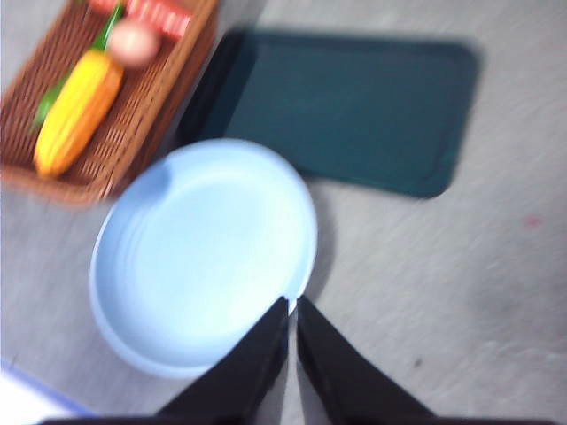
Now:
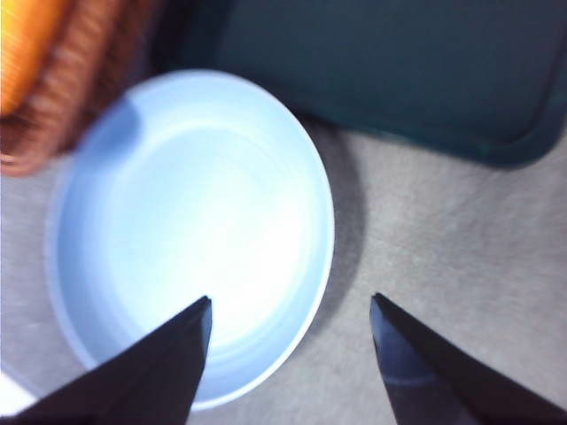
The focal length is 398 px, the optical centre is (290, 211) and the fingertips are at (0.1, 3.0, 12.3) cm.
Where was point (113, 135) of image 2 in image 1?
[152, 185]
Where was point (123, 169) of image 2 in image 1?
[158, 207]
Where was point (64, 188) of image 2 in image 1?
[112, 219]
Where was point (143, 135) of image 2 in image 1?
[173, 186]
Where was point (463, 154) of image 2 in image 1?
[396, 191]
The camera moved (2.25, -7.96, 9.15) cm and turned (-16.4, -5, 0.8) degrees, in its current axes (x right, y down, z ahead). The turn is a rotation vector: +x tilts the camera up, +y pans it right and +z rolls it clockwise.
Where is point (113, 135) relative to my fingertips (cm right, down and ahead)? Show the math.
Same point in image 1: (152, 185)
Lens distortion: small
Corrected for the turn = (152, 185) rotated by (16.4, 5, -0.8) degrees = (182, 69)
Disparity in x = 182 − 113 = 69 px
Pixels from centre = 182 − 290 = -108 px
Depth = (focal length × move right − pixels from centre × move ahead) / disparity = (398 × 2.25 − (-108) × 9.15) / 69 = (895.5 − (-988.2)) / 69 = 1883.7 / 69 = 27.3 cm
Right of the camera = (x − centre x) × depth / focal length = (113 − 290) × 27.3 / 398 = -12.1 cm
Down from the camera = (y − centre y) × depth / focal length = (135 − 211) × 27.3 / 398 = -5.2 cm
From the fingertips = (right, down, depth) − fingertips = (-12.1, -5.2, 27.3) − (0.1, 3.0, 12.3) = (-12.2, -8.2, 15.0) cm
Would the fingertips close on that exact spot? no
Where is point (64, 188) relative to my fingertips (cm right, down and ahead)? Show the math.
Same point in image 1: (112, 219)
Lens distortion: small
Corrected for the turn = (112, 219) rotated by (16.4, 5, -0.8) degrees = (146, 107)
Disparity in x = 146 − 64 = 82 px
Pixels from centre = 146 − 290 = -144 px
Depth = (focal length × move right − pixels from centre × move ahead) / disparity = (398 × 2.25 − (-144) × 9.15) / 82 = (895.5 − (-1317.6)) / 82 = 2213.1 / 82 = 27.0 cm
Right of the camera = (x − centre x) × depth / focal length = (64 − 290) × 27.0 / 398 = -15.3 cm
Down from the camera = (y − centre y) × depth / focal length = (188 − 211) × 27.0 / 398 = -1.6 cm
From the fingertips = (right, down, depth) − fingertips = (-15.3, -1.6, 27.0) − (0.1, 3.0, 12.3) = (-15.4, -4.6, 14.7) cm
Would the fingertips close on that exact spot? no
